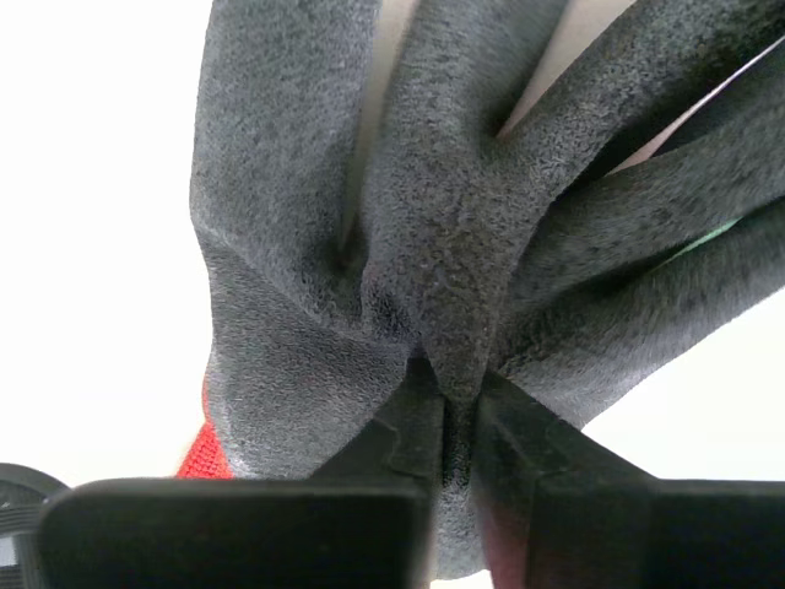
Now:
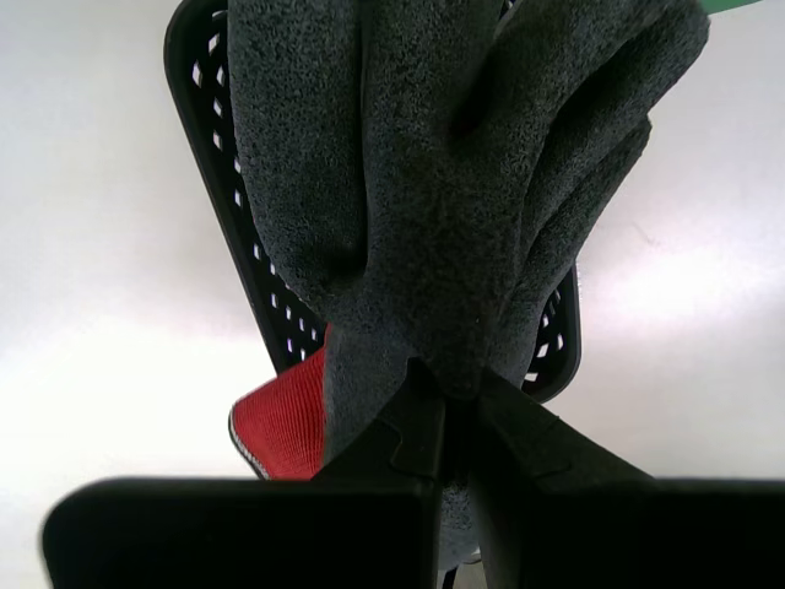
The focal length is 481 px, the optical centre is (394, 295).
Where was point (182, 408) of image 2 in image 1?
out of view
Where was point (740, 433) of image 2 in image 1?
out of view
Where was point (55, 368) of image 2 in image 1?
out of view
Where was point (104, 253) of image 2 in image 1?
out of view
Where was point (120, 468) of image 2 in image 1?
out of view
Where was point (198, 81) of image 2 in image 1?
out of view
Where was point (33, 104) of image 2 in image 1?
out of view
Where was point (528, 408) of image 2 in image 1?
on the gripper
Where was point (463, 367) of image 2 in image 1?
on the gripper
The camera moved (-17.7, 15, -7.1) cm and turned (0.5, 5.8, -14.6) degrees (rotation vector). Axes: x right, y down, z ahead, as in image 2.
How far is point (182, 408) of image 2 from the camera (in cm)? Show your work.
Same point in image 1: out of view, so can't triangulate
Depth ≈ 28.9 cm
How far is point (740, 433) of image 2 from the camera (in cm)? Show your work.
Same point in image 1: out of view, so can't triangulate
Depth ≈ 29.4 cm
